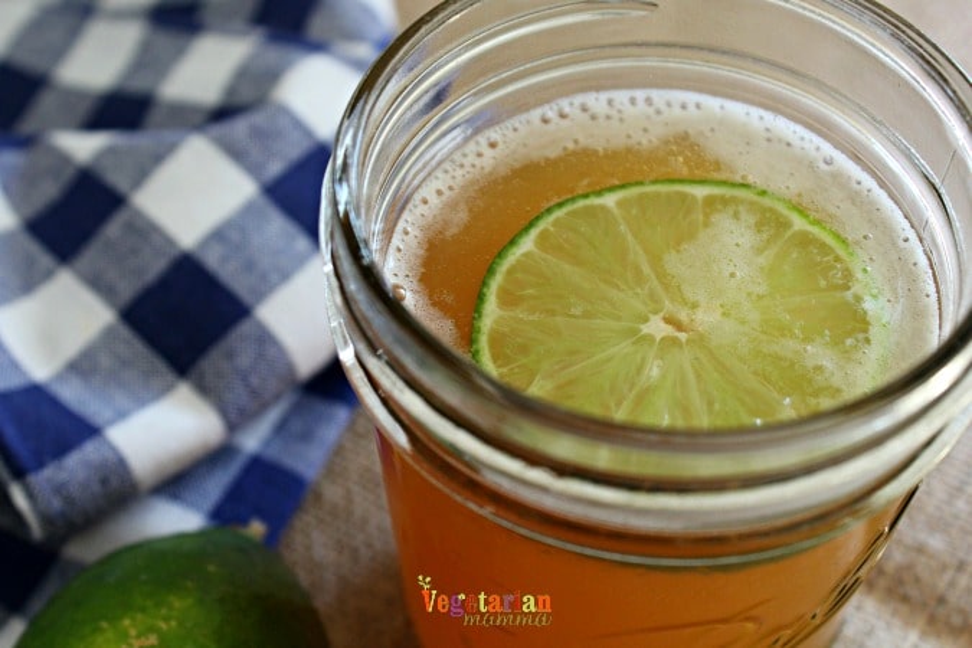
Range to the lime slice @ (681, 307)?
A) 129 millimetres B) 45 millimetres C) 219 millimetres D) 76 millimetres
C
Compare point (866, 87) with point (919, 395): which one is closer to the camera?
A) point (866, 87) B) point (919, 395)
B
Depth-wise, which is further back, point (65, 490) or point (693, 503)?
A) point (65, 490) B) point (693, 503)
A
Please compute the straight-line distance between the lime slice @ (681, 307) and point (65, 490).
A) 54 millimetres B) 117 millimetres
B
